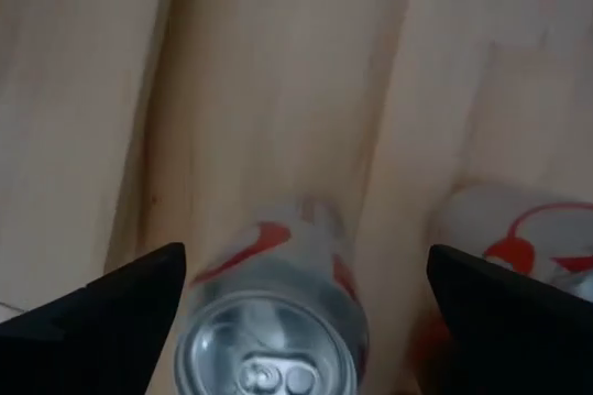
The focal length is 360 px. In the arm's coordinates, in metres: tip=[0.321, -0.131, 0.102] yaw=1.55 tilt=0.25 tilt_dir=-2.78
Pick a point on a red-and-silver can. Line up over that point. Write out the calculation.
Red-and-silver can: pixel (273, 330)
Spot straight below the gripper: (310, 256)
Error right in the image ~ -0.011 m
Error up in the image ~ -0.018 m
Image right, in the arm's axes = (cos(yaw), sin(yaw)) = (cos(1.55), sin(1.55)) = (0.021, 1.000)
Image up, in the arm's axes = (-sin(yaw), cos(yaw)) = (-1.000, 0.021)
Move = error right * image right + error up * image up = -0.011 * (0.021, 1.000) + (-0.018) * (-1.000, 0.021) = (0.018, -0.011) m
New position = tip + move = (0.321, -0.131) + (0.018, -0.011) = (0.339, -0.142) m
Distance to move = sqrt(0.018**2 + (-0.011)**2) = 0.021 m
Lined up to begin with (within 0.02 m)? 0.021 >= 0.02, so no
